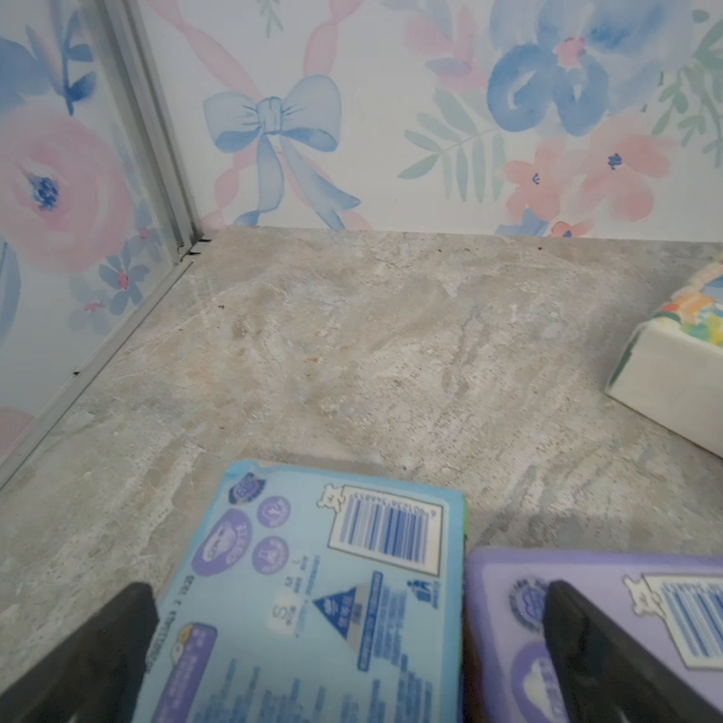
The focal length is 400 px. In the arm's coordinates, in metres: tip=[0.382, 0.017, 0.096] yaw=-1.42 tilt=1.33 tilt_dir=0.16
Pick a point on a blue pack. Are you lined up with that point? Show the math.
Blue pack: at (281, 625)
Where the gripper would land if it went straight down: (356, 642)
Error right in the picture ≈ -0.022 m
Error up in the picture ≈ 0.004 m
Picture right, in the arm's axes = (cos(yaw), sin(yaw)) = (cos(-1.42), sin(-1.42)) = (0.150, -0.989)
Picture up, in the arm's axes = (-sin(yaw), cos(yaw)) = (0.989, 0.150)
Move = error right × picture right + error up × picture up = -0.022 × (0.150, -0.989) + 0.004 × (0.989, 0.150) = (0.001, 0.022) m
Target = tip + move = (0.382, 0.017) + (0.001, 0.022) = (0.383, 0.039) m
Distance to move = √(0.001² + 0.022²) = 0.022 m
Lined up (within 0.02 m)? 0.022 ≥ 0.02, so no
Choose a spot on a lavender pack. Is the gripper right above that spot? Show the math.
Lavender pack: at (706, 600)
Where the gripper would land if it went straight down: (356, 642)
Error right in the picture ≈ 0.102 m
Error up in the picture ≈ 0.009 m
Picture right, in the arm's axes = (cos(yaw), sin(yaw)) = (cos(-1.42), sin(-1.42)) = (0.150, -0.989)
Picture up, in the arm's axes = (-sin(yaw), cos(yaw)) = (0.989, 0.150)
Move = error right × picture right + error up × picture up = 0.102 × (0.150, -0.989) + 0.009 × (0.989, 0.150) = (0.024, -0.100) m
Target = tip + move = (0.382, 0.017) + (0.024, -0.100) = (0.406, -0.083) m
Distance to move = √(0.024² + (-0.100)²) = 0.103 m
Lined up (within 0.02 m)? 0.103 ≥ 0.02, so no
